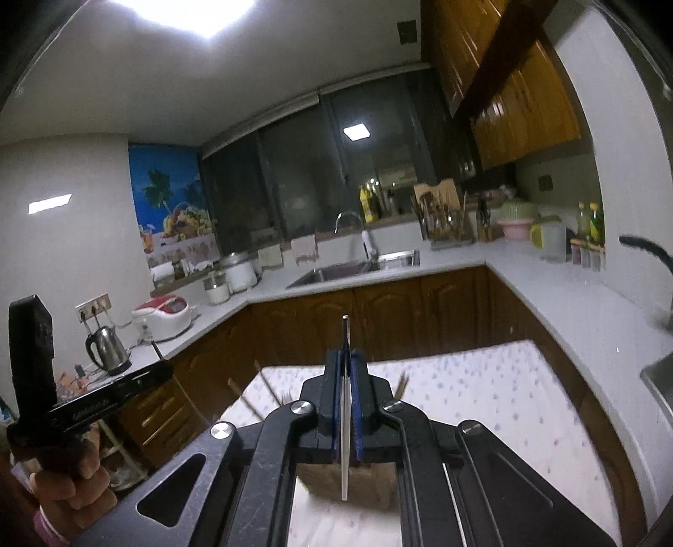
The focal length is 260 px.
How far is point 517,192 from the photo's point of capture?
4.794 ft

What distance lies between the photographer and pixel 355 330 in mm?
1447

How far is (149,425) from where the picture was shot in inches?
29.94

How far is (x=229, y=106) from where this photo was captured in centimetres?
153.3

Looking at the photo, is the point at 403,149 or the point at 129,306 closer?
the point at 129,306

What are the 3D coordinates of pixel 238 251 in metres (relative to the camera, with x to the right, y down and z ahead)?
(-0.992, -0.360, 2.335)

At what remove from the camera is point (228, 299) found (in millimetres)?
1702

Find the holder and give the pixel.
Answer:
(349, 484)

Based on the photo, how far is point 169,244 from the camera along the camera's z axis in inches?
67.97

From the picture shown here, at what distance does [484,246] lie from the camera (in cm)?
136.2

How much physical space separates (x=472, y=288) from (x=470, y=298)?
0.189 feet

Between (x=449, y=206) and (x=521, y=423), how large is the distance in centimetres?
138.0

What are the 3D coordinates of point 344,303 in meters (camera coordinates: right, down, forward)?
(0.012, 0.077, 1.414)

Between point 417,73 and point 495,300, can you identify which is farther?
point 417,73

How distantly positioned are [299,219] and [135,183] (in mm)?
1435

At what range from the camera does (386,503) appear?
0.873 feet

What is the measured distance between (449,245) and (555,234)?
30.56 inches

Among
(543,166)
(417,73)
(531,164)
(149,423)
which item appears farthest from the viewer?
(417,73)

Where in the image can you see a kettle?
(105, 349)
